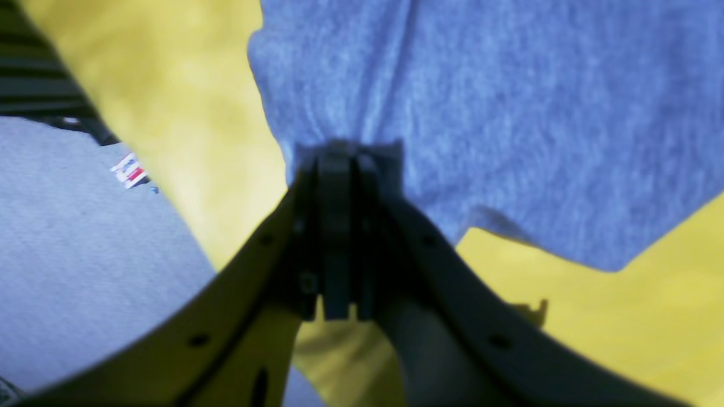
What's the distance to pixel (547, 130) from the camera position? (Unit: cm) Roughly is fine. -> 14 centimeters, roughly.
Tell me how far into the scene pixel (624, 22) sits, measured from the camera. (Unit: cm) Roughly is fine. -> The depth is 13 centimeters.
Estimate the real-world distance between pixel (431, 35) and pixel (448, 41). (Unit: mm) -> The distance is about 6 millimeters.
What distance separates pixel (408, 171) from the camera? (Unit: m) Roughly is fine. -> Its depth is about 0.14 meters.
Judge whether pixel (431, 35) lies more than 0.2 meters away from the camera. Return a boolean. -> False
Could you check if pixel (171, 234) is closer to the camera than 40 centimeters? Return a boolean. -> False
